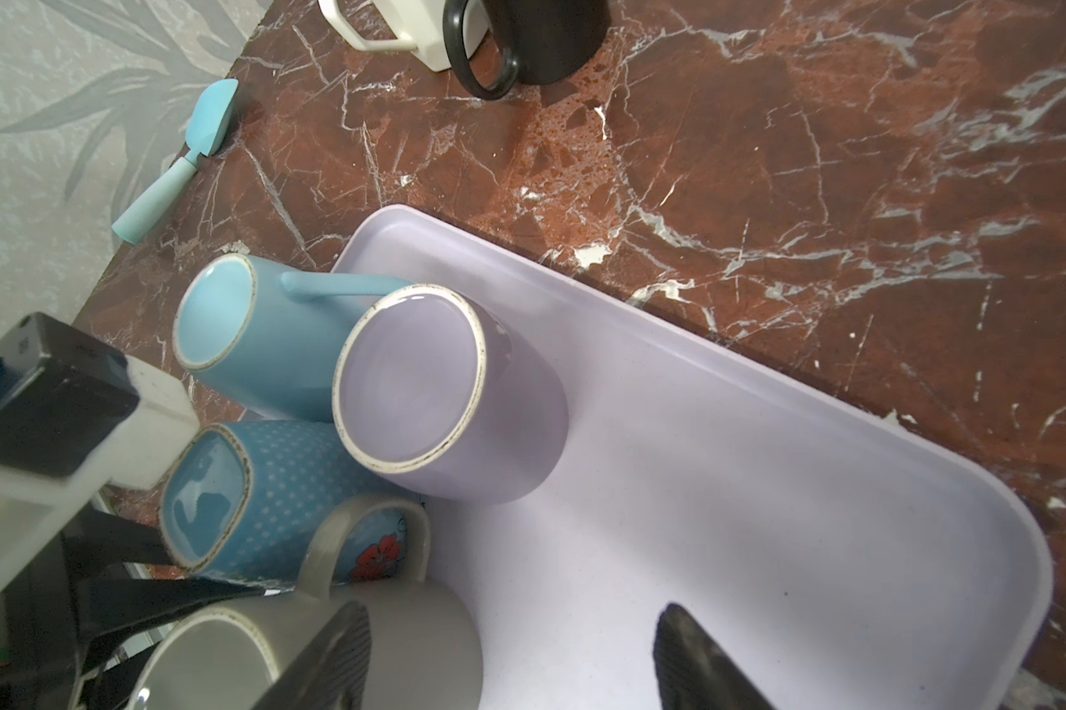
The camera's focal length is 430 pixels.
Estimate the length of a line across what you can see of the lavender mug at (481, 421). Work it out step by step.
Actual size ≈ 11.3 cm
Opposite edges: (347, 340), (555, 465)
Apparent size = √((555 - 347)² + (465 - 340)²) = 243 px
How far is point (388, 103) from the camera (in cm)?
38.1
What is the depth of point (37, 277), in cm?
51.3
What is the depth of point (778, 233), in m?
0.218
